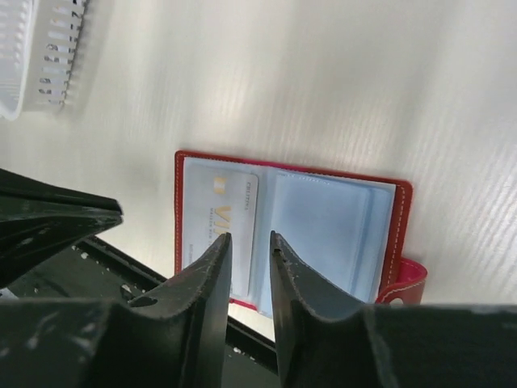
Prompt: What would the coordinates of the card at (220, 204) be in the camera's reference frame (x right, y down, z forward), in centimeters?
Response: (-2.6, 0.5, 21.6)

